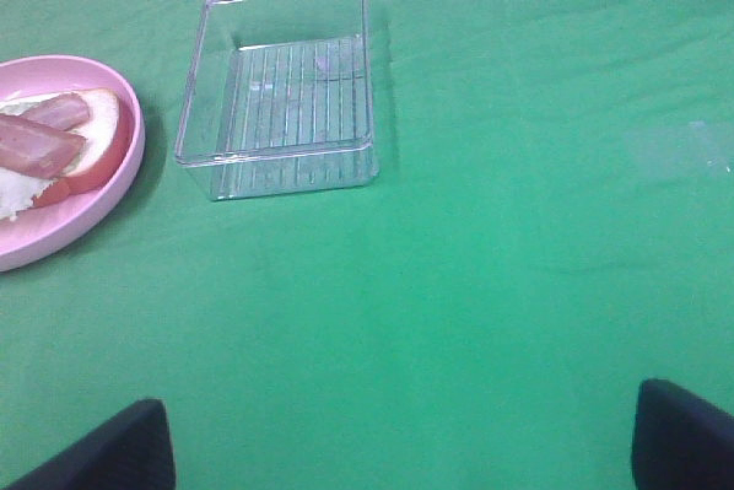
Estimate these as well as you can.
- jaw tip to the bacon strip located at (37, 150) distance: 0.420 meters
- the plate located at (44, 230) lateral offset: left by 0.233 meters
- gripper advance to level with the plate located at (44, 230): 0.313 meters
